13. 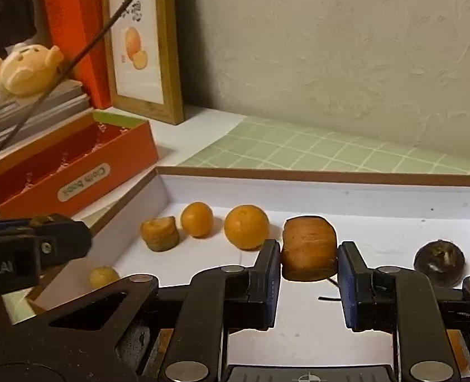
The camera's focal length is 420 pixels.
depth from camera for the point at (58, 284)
319 mm.
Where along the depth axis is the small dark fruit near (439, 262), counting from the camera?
264 mm.
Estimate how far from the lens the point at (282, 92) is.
589 mm.
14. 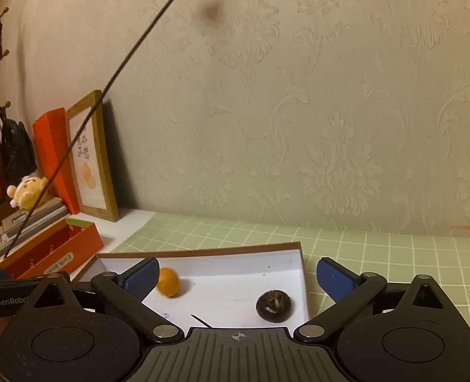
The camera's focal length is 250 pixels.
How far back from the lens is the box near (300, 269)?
269 mm.
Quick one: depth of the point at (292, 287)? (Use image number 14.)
280 mm.
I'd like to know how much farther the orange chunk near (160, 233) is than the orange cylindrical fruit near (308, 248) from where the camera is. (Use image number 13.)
239 mm.
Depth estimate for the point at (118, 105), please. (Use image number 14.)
542 mm.
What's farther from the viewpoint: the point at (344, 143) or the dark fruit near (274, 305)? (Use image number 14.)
The point at (344, 143).
